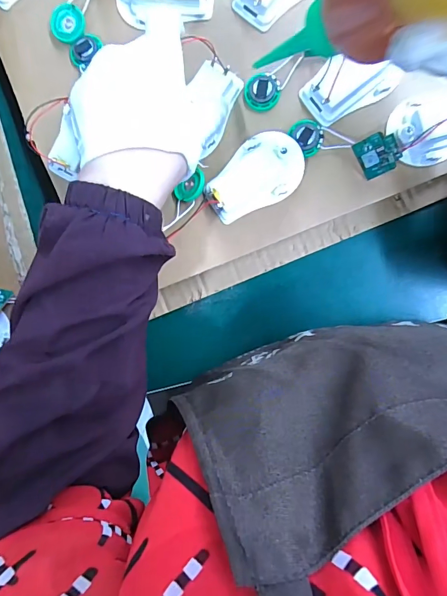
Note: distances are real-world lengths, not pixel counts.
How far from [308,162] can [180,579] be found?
283 mm

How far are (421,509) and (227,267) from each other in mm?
230

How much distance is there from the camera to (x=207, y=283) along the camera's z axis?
1.103ft

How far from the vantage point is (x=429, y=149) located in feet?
0.941

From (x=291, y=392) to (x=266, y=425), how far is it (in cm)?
2.3

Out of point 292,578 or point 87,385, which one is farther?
point 87,385

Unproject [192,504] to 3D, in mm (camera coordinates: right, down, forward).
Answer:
(-15, 96, 176)

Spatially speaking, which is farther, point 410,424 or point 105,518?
point 105,518

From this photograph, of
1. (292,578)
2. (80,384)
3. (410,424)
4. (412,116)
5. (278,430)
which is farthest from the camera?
(412,116)

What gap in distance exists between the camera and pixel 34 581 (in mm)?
175

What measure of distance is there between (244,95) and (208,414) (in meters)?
0.249

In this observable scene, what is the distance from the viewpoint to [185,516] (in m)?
0.174

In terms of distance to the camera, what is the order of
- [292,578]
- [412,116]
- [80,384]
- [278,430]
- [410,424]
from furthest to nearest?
[412,116] > [80,384] > [278,430] > [410,424] > [292,578]

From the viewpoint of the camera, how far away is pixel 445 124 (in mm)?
276

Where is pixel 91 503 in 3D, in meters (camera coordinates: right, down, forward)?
(-0.076, 0.118, 0.219)

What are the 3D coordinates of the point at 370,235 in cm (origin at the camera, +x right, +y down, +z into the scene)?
(12.7, -5.4, 32.8)

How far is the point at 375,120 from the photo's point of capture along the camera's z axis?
0.299 m

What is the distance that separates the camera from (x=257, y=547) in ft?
0.490

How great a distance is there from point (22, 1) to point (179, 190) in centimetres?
20.7

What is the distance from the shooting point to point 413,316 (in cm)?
32.8

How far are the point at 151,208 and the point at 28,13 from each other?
9.32 inches

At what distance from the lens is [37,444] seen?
206 mm

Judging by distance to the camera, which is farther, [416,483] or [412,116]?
[412,116]
